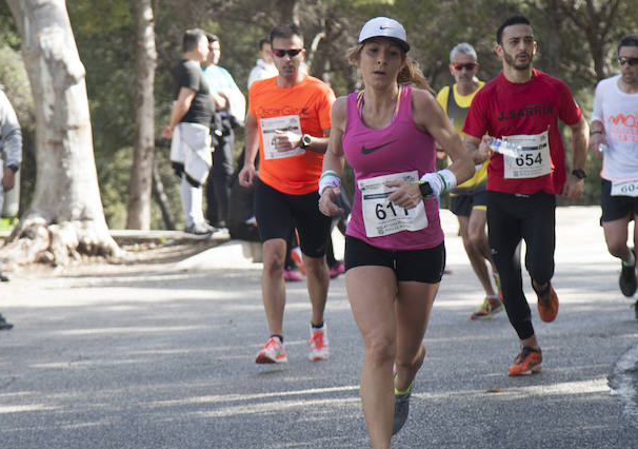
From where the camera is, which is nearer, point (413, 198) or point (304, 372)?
point (413, 198)

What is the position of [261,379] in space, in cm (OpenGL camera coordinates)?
(-35, -95, -1493)

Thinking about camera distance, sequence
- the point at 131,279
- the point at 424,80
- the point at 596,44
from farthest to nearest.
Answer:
the point at 596,44, the point at 131,279, the point at 424,80

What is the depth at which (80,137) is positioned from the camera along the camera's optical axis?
100 ft

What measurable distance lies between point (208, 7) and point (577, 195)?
4067 centimetres

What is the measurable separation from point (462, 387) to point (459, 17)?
44600 millimetres

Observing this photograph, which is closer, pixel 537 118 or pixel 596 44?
pixel 537 118

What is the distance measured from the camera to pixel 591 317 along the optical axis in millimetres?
18831

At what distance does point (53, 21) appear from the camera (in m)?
29.9

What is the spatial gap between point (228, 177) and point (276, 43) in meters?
15.1

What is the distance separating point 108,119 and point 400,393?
56508 millimetres

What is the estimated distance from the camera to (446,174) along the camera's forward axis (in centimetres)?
1027

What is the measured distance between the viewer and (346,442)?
11.4 m

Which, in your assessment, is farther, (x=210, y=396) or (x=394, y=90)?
(x=210, y=396)

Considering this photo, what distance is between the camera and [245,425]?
12429 mm

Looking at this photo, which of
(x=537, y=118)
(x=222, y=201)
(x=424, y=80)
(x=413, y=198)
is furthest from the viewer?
(x=222, y=201)

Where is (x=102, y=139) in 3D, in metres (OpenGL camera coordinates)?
(-6.08, 2.38, -68.54)

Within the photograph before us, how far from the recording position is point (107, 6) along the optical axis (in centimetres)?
4511

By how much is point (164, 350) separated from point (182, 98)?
461 inches

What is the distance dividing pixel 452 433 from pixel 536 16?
54.1 meters

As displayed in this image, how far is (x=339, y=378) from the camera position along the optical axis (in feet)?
48.2

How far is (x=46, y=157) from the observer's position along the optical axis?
30.6m

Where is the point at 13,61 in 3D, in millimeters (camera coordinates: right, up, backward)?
(-7258, 3861, -57893)
